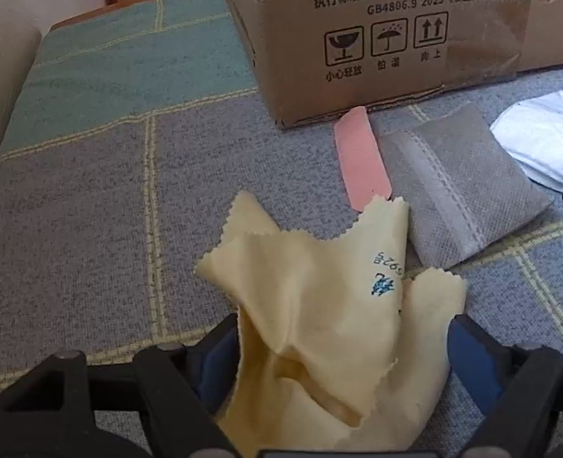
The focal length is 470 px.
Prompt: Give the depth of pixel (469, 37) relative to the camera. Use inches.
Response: roughly 8.7 inches

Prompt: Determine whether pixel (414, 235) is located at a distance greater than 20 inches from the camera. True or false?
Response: false

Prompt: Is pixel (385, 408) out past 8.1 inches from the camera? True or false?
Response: false

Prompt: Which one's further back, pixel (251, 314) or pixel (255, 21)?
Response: pixel (255, 21)

